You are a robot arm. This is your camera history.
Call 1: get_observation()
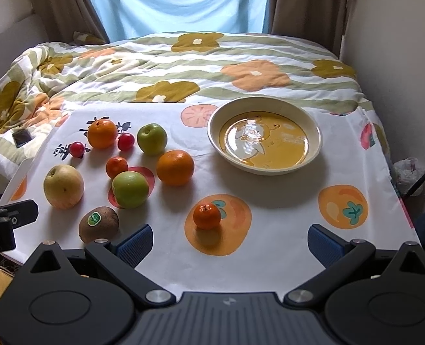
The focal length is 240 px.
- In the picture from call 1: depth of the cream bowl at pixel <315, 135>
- 40 centimetres
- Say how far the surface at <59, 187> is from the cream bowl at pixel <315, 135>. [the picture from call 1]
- 44 centimetres
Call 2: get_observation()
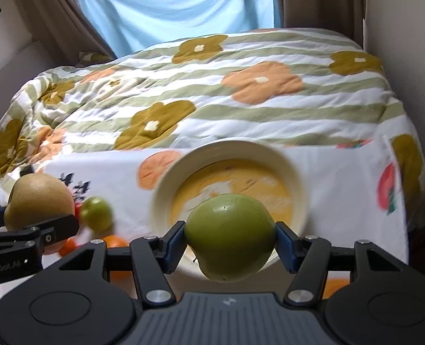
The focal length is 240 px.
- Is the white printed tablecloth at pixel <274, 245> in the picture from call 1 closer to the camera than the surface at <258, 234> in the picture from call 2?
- no
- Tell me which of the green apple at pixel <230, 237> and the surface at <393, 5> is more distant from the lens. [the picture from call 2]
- the surface at <393, 5>
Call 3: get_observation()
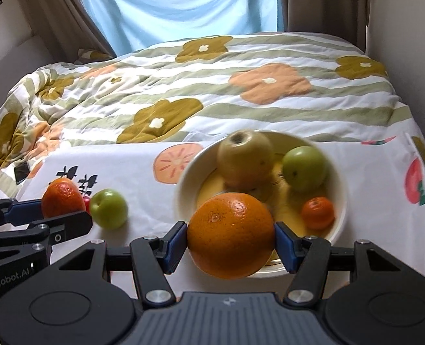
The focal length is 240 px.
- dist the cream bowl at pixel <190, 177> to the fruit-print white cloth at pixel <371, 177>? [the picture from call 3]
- 25 centimetres
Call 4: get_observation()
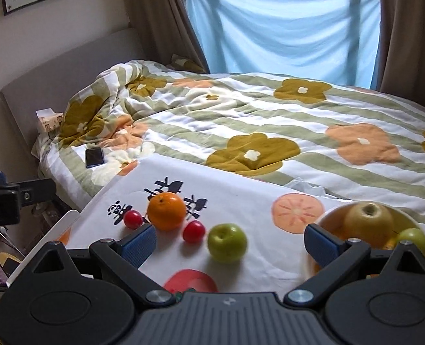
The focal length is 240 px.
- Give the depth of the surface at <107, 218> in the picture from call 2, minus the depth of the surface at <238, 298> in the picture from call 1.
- 27 centimetres
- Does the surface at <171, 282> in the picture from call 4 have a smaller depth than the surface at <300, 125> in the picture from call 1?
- yes
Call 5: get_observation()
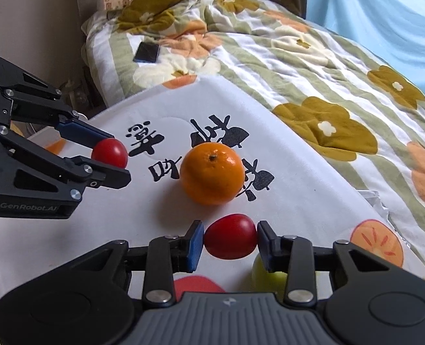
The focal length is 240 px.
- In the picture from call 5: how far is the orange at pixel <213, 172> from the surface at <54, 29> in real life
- 117 centimetres
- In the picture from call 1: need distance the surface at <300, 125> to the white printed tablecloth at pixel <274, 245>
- 25 centimetres
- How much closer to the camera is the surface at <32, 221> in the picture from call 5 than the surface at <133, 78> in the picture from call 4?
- 102 centimetres
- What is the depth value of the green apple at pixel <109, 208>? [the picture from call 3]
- 28 centimetres
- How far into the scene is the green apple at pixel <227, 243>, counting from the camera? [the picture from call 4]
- 29 centimetres
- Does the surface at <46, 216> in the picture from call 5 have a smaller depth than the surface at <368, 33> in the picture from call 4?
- yes
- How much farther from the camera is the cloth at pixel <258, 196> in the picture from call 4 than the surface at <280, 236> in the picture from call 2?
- 28 centimetres
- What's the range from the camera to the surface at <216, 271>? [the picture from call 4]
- 30 centimetres
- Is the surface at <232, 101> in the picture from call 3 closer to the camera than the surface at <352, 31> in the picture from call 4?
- yes
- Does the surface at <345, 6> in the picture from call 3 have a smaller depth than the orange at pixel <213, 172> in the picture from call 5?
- no
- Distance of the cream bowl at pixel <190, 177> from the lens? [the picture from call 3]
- 31 centimetres
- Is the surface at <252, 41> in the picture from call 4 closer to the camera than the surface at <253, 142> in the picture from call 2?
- no
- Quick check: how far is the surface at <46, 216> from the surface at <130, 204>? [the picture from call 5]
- 14 centimetres
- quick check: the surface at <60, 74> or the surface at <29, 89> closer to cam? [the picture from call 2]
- the surface at <29, 89>
